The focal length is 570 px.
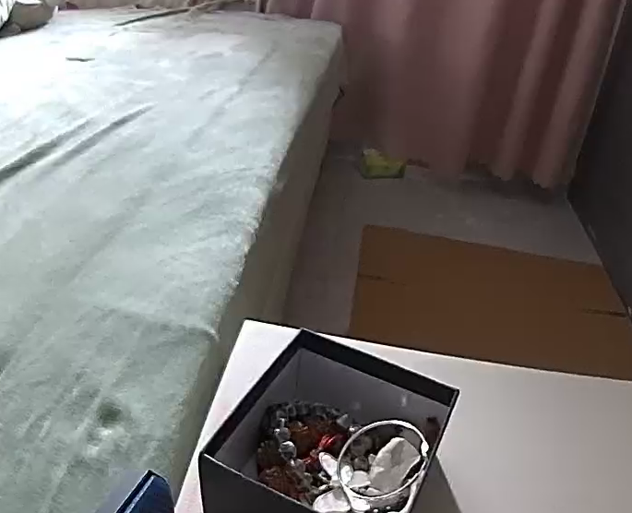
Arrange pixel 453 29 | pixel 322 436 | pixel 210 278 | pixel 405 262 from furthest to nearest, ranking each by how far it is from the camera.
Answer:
pixel 453 29
pixel 405 262
pixel 210 278
pixel 322 436

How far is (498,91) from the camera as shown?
1566 mm

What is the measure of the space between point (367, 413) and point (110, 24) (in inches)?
55.27

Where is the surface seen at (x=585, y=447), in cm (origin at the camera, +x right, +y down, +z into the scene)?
(18.3, 13.1, 34.3)

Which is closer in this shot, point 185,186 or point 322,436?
point 322,436

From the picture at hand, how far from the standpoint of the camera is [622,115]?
141.2 centimetres

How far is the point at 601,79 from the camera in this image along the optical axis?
154.5 centimetres

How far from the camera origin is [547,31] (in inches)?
56.11

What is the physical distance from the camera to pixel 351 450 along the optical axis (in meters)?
0.30

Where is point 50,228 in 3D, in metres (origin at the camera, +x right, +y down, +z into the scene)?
(-0.265, -0.032, 0.521)

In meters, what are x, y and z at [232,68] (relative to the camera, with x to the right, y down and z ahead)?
(-0.169, -0.361, 1.051)

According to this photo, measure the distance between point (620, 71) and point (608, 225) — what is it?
482 millimetres

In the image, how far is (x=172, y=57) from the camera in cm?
109.7

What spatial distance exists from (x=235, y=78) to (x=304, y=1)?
28.57 inches

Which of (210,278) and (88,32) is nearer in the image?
(210,278)

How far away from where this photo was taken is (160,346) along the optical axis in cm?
39.8

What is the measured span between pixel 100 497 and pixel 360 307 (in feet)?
3.03

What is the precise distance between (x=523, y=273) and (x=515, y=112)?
527mm

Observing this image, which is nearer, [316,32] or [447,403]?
[447,403]

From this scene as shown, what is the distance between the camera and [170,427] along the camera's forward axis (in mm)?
343

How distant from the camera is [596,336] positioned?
1153mm

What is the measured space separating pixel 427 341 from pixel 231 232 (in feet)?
2.15

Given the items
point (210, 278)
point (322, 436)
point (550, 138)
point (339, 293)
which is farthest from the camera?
point (550, 138)
